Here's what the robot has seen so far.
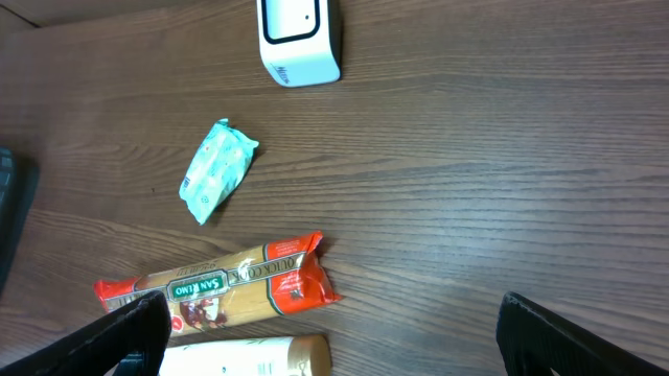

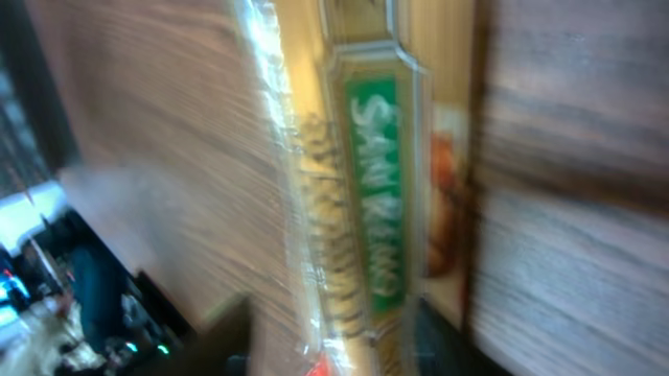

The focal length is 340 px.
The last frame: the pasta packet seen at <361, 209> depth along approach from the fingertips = 11 millimeters
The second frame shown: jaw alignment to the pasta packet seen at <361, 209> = 8 millimeters to the right, then 26 millimeters up
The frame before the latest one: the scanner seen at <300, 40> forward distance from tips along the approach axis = 343 millimeters
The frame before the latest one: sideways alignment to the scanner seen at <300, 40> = 37 millimeters to the left
